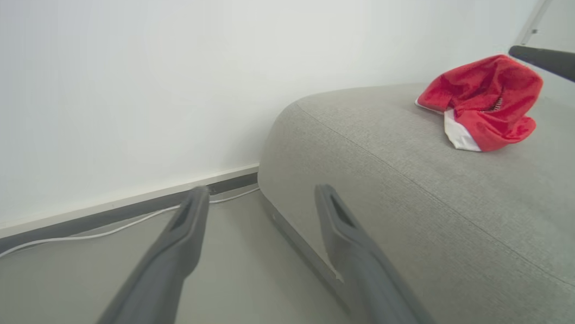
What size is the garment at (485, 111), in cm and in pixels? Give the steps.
Real span ~ 14.3 cm
Edge pixels: (468, 63), (499, 149)
Apparent span = sqrt((499 - 468)**2 + (149 - 63)**2) = 91 px
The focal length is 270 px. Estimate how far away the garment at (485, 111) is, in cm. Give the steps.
Distance = focal length * real span / apparent span = 270 * 14.3 / 91 = 42.4 cm
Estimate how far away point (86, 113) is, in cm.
47.8
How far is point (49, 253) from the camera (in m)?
0.537
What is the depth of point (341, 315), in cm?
55.1
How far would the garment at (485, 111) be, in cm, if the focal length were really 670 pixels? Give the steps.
Distance = focal length * real span / apparent span = 670 * 14.3 / 91 = 105.3 cm
